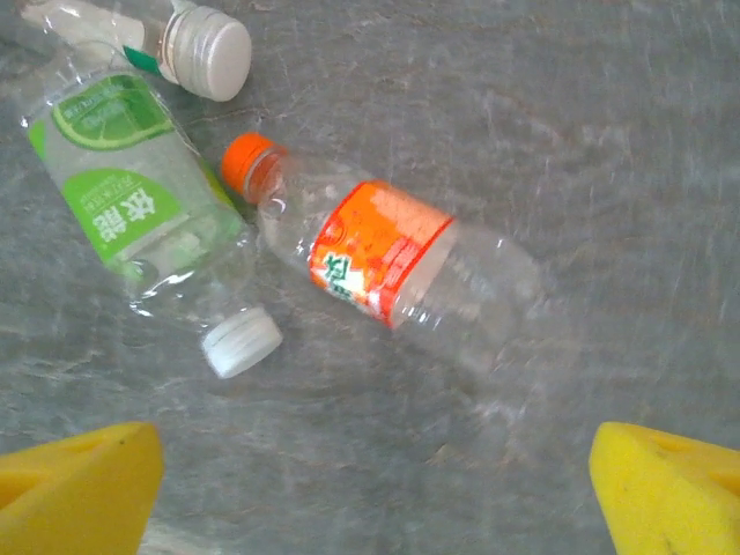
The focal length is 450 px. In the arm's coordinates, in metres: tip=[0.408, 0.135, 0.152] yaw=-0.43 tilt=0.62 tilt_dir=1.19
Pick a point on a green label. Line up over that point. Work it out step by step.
Green label: at (125, 197)
Spot straight below the gripper: (385, 389)
Offset right in the picture ~ -0.107 m
Offset up in the picture ~ 0.082 m
Picture right, in the arm's axes = (cos(yaw), sin(yaw)) = (cos(-0.43), sin(-0.43)) = (0.909, -0.417)
Picture up, in the arm's axes = (-sin(yaw), cos(yaw)) = (0.417, 0.909)
Move = offset right * picture right + offset up * picture up = -0.107 * (0.909, -0.417) + 0.082 * (0.417, 0.909) = (-0.063, 0.119) m
New position = tip + move = (0.408, 0.135) + (-0.063, 0.119) = (0.345, 0.254) m
Distance to move = sqrt((-0.063)**2 + 0.119**2) = 0.135 m
Lined up before the move (within 0.02 m)? 0.135 >= 0.02, so no
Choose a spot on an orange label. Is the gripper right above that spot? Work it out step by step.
Orange label: at (387, 264)
Spot straight below the gripper: (385, 389)
Offset right in the picture ~ 0.001 m
Offset up in the picture ~ 0.052 m
Picture right, in the arm's axes = (cos(yaw), sin(yaw)) = (cos(-0.43), sin(-0.43)) = (0.909, -0.417)
Picture up, in the arm's axes = (-sin(yaw), cos(yaw)) = (0.417, 0.909)
Move = offset right * picture right + offset up * picture up = 0.001 * (0.909, -0.417) + 0.052 * (0.417, 0.909) = (0.023, 0.047) m
New position = tip + move = (0.408, 0.135) + (0.023, 0.047) = (0.431, 0.182) m
Distance to move = sqrt(0.023**2 + 0.047**2) = 0.052 m
Lined up (within 0.02 m)? 0.052 >= 0.02, so no
